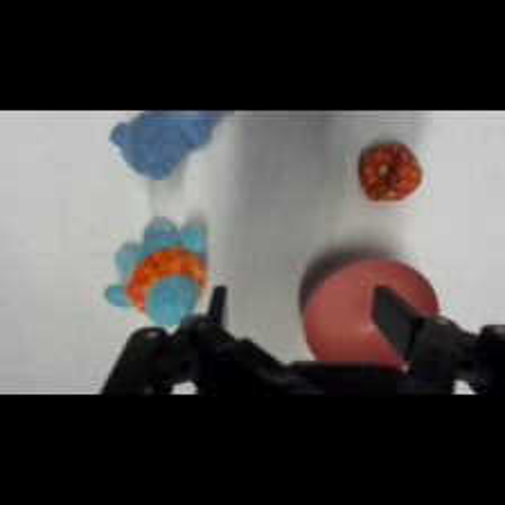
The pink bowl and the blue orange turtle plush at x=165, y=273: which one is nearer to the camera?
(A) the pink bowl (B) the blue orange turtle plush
(B) the blue orange turtle plush
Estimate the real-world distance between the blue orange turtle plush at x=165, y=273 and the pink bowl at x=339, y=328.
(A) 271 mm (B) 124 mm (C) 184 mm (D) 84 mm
(A) 271 mm
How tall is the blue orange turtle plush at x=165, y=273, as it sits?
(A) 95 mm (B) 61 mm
(A) 95 mm
